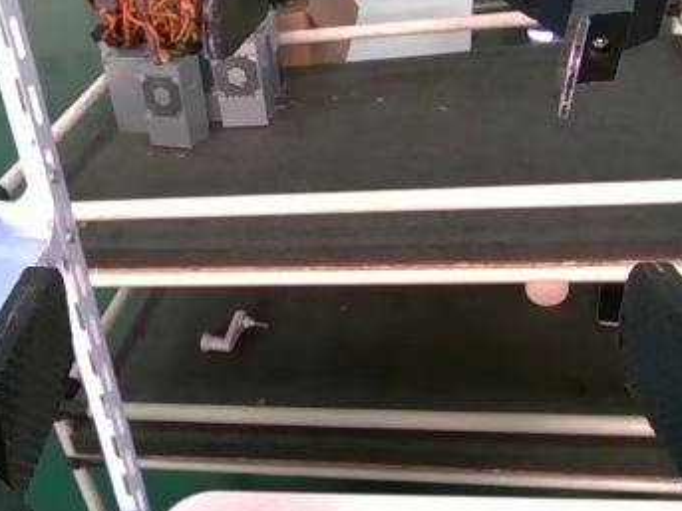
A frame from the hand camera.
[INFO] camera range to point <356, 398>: 4.7 ft
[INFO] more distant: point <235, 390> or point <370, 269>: Point <235, 390>
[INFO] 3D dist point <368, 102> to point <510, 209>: 1.5 ft
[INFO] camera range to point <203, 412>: 4.6 ft
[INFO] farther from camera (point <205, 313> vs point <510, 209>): Point <205, 313>
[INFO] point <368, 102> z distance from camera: 5.1 ft
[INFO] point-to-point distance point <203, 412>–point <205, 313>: 0.9 ft
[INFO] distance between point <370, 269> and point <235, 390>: 1.4 ft
